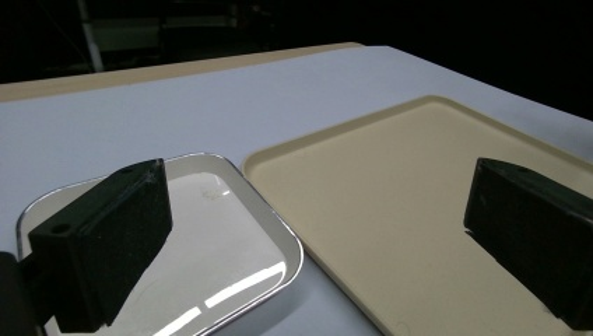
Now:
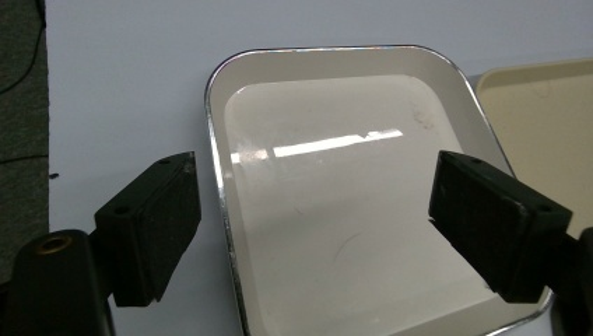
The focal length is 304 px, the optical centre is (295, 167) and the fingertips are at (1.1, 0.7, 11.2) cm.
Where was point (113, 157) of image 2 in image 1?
out of view
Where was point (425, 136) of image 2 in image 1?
[213, 205]
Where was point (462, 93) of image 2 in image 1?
[233, 171]
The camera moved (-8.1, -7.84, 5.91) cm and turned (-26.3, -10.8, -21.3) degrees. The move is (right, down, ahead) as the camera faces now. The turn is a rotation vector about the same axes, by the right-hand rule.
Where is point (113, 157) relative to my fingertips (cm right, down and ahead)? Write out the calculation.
Match in image 1: out of view, so can't triangulate
Depth by eye ≈ 14.1 cm
Right of the camera = (x − centre x) × depth ÷ focal length = (113 − 295) × 14.1 ÷ 304 = -8.4 cm
Down from the camera = (y − centre y) × depth ÷ focal length = (157 − 167) × 14.1 ÷ 304 = -0.5 cm
Offset = (right, down, depth) − fingertips = (-8.4, -0.5, 14.1) − (1.1, 0.7, 11.2) = (-9.5, -1.2, 2.9) cm
Between the fingers? no
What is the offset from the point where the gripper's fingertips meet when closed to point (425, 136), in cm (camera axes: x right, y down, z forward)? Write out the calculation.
Match in image 1: (213, 205)
Lens distortion: small
Without the rotation = (213, 205) rotated by (26.3, 10.8, 21.3) degrees = (287, 42)
Disparity in x = 287 − 425 = -138 px
Pixels from centre = 287 − 295 = -8 px
Depth = (focal length × move right − pixels from centre × move ahead) ÷ disparity = (304 × (-8.1) − (-8) × 5.91) ÷ (-138) = (-2462.4 − (-47.28)) ÷ (-138) = -2415.12 ÷ (-138) = 17.5 cm
Right of the camera = (x − centre x) × depth ÷ focal length = (425 − 295) × 17.5 ÷ 304 = 7.5 cm
Down from the camera = (y − centre y) × depth ÷ focal length = (136 − 167) × 17.5 ÷ 304 = -1.8 cm
Offset = (right, down, depth) − fingertips = (7.5, -1.8, 17.5) − (1.1, 0.7, 11.2) = (6.4, -2.5, 6.3) cm
Between the fingers? no
